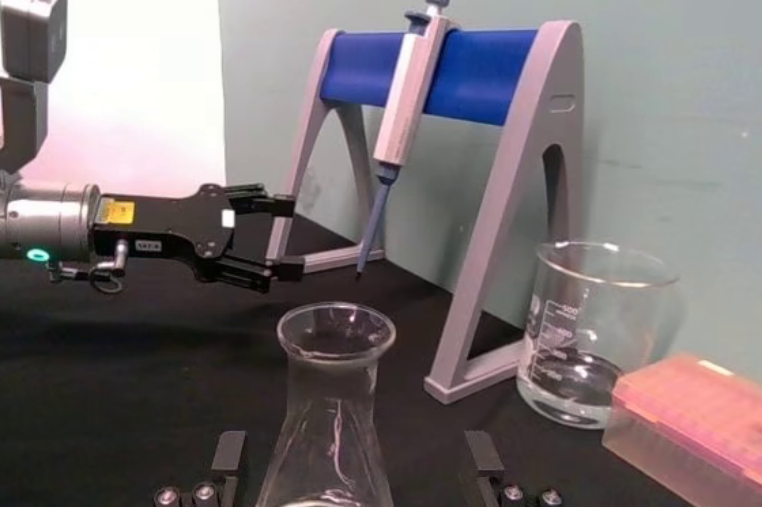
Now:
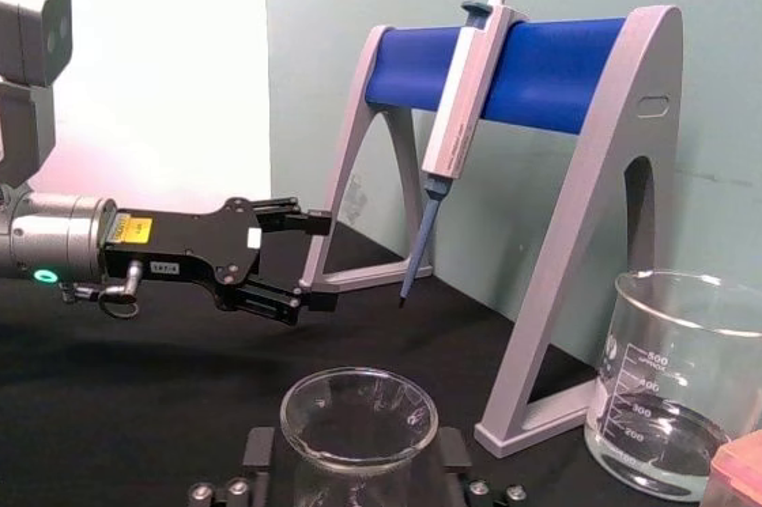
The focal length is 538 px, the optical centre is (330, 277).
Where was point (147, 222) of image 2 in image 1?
[130, 205]
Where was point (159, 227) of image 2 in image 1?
[141, 210]
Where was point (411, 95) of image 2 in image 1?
[361, 93]
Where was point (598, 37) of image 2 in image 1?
[517, 44]
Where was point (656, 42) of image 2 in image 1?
[562, 51]
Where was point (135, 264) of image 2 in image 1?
[122, 242]
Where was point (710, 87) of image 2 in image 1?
[610, 88]
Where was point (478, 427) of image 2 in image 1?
[427, 380]
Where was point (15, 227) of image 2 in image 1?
[10, 210]
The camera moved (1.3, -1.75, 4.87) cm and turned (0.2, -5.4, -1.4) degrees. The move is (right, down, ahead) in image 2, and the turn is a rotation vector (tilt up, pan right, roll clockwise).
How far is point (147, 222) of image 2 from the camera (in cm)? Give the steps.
Match in image 1: (130, 205)
Lens distortion: small
Corrected for the turn = (130, 205) rotated by (-0.2, 5.4, 1.4) degrees = (188, 205)
Shift in x = 188 - 147 = 41 px
Pixels from centre = 188 - 330 = -142 px
Depth = (focal length · move right - pixels from centre · move ahead) / shift = (538 · 1.3 - (-142) · 4.87) / 41 = (699.4 - (-691.54)) / 41 = 1390.94 / 41 = 33.9 cm
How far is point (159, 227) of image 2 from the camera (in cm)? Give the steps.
Match in image 1: (141, 210)
Lens distortion: small
Corrected for the turn = (141, 210) rotated by (-0.2, 5.4, 1.4) degrees = (198, 210)
Shift in x = 198 - 159 = 39 px
Pixels from centre = 198 - 330 = -132 px
Depth = (focal length · move right - pixels from centre · move ahead) / shift = (538 · 1.3 - (-132) · 4.87) / 39 = (699.4 - (-642.84)) / 39 = 1342.24 / 39 = 34.4 cm
